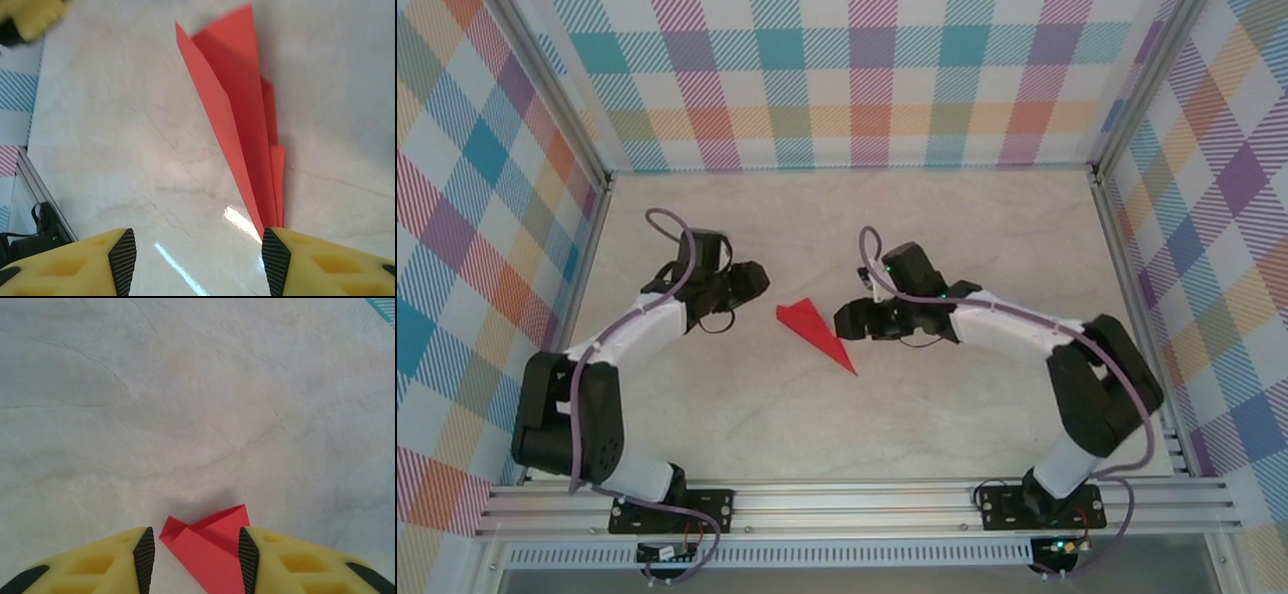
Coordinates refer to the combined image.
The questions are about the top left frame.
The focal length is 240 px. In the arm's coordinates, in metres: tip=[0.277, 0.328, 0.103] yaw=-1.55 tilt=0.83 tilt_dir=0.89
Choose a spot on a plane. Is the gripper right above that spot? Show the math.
Plane: at (243, 116)
Going straight down, the gripper lands at: (288, 202)
Gap right in the image ≈ -0.030 m
Gap up in the image ≈ 0.063 m
Image right, in the arm's axes = (cos(yaw), sin(yaw)) = (cos(-1.55), sin(-1.55)) = (0.021, -1.000)
Image up, in the arm's axes = (-sin(yaw), cos(yaw)) = (1.000, 0.021)
Move = gap right · image right + gap up · image up = -0.030 · (0.021, -1.000) + 0.063 · (1.000, 0.021) = (0.062, 0.031) m
Target = tip + move = (0.277, 0.328) + (0.062, 0.031) = (0.339, 0.359) m
Length of the move = √(0.062² + 0.031²) = 0.069 m
Lined up (within 0.02 m)? 0.069 ≥ 0.02, so no
